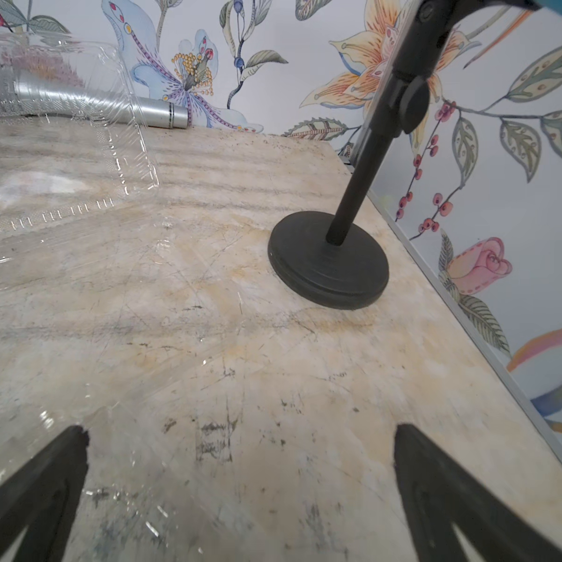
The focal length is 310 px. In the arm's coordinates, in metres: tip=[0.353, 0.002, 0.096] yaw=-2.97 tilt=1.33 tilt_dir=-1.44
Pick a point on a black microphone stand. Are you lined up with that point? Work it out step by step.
Black microphone stand: at (326, 258)
Where the gripper would land if lowered vertically: (212, 526)
Gap right in the image ≈ 0.088 m
Gap up in the image ≈ 0.183 m
Image right, in the arm's axes = (cos(yaw), sin(yaw)) = (cos(-2.97), sin(-2.97)) = (-0.985, -0.171)
Image up, in the arm's axes = (-sin(yaw), cos(yaw)) = (0.171, -0.985)
Move = gap right · image right + gap up · image up = 0.088 · (-0.985, -0.171) + 0.183 · (0.171, -0.985) = (-0.055, -0.195) m
Target = tip + move = (0.353, 0.002) + (-0.055, -0.195) = (0.298, -0.193) m
Length of the move = √((-0.055)² + (-0.195)²) = 0.203 m
Lined up (within 0.02 m)? 0.203 ≥ 0.02, so no
